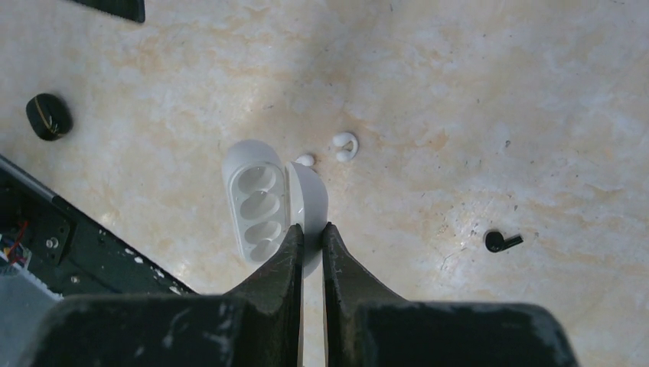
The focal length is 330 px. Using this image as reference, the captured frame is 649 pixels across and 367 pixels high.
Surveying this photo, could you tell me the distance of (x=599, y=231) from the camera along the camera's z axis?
0.274 metres

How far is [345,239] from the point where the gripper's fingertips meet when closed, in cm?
18.6

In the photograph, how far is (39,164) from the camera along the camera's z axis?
42.2 cm

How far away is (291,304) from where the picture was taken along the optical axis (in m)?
0.067

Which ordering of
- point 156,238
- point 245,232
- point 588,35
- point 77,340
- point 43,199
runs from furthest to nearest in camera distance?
point 43,199 > point 156,238 > point 588,35 > point 245,232 > point 77,340

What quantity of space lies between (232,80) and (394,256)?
242 mm

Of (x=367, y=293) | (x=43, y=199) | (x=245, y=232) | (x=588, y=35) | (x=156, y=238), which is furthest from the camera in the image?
(x=43, y=199)

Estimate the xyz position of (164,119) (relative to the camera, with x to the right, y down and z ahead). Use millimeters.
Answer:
(-179, -74, 367)

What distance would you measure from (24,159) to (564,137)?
612 mm

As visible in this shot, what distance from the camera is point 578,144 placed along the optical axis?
270 mm

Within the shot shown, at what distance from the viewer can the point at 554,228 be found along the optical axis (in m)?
0.282

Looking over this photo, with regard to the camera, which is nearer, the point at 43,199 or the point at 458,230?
the point at 458,230

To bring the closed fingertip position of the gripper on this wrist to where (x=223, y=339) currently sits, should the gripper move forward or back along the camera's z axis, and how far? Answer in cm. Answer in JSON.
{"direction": "back", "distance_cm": 11.7}

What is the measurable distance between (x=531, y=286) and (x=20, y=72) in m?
0.624

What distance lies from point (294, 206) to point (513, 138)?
0.775 feet

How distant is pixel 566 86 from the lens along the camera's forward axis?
268 millimetres

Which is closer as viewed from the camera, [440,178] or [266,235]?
[266,235]

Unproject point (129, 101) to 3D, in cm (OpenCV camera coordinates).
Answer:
(-22.3, -9.7, 37.5)

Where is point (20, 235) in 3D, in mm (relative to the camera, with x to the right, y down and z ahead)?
(-396, 65, 426)

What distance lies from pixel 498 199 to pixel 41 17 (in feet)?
1.792

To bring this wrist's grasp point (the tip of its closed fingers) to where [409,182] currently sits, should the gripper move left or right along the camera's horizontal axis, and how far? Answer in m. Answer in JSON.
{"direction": "right", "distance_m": 0.083}

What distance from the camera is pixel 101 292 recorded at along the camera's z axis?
1.354 ft

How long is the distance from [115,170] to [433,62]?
1.219 ft

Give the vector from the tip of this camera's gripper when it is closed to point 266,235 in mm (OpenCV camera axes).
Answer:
(-22, 2, 1)

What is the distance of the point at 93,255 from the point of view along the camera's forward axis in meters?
0.413

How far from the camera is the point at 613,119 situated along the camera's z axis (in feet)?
0.860

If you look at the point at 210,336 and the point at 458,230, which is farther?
the point at 458,230
